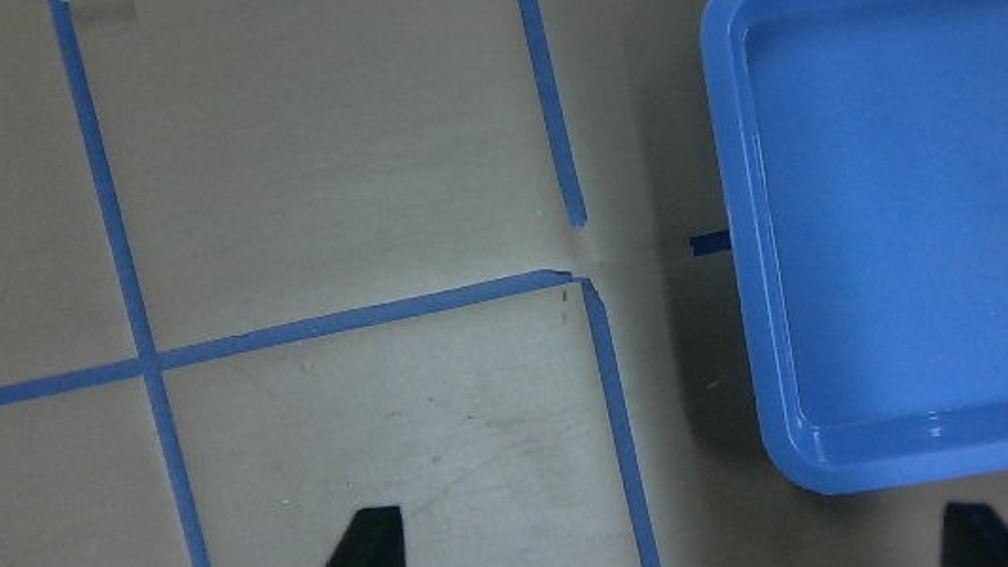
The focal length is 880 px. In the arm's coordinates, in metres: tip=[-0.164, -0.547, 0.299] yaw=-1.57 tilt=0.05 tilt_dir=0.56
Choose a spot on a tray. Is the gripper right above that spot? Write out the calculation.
Tray: at (959, 110)
Spot straight below the gripper: (647, 268)
Gap right in the image ~ 0.162 m
Gap up in the image ~ 0.081 m
Image right, in the arm's axes = (cos(yaw), sin(yaw)) = (cos(-1.57), sin(-1.57)) = (0.001, -1.000)
Image up, in the arm's axes = (-sin(yaw), cos(yaw)) = (1.000, 0.001)
Move = gap right * image right + gap up * image up = 0.162 * (0.001, -1.000) + 0.081 * (1.000, 0.001) = (0.081, -0.162) m
Target = tip + move = (-0.164, -0.547) + (0.081, -0.162) = (-0.083, -0.709) m
Distance to move = sqrt(0.081**2 + (-0.162)**2) = 0.181 m
Lined up (within 0.02 m)? 0.181 >= 0.02, so no
